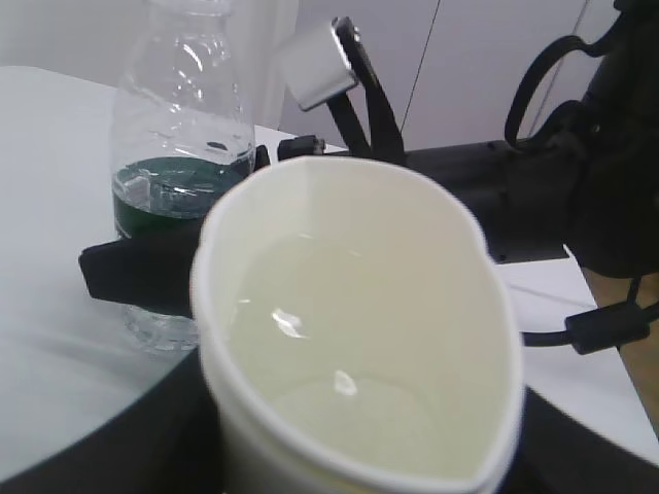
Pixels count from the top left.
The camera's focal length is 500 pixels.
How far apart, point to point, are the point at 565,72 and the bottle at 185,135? Around 169.8 cm, point to point.
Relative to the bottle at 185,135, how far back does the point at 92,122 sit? Close to 27.7 cm.
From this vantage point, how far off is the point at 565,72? It's roughly 161.1 cm from the lens.
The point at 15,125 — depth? Looks like 42.4 cm.
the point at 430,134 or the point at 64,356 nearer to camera The point at 64,356 is nearer.
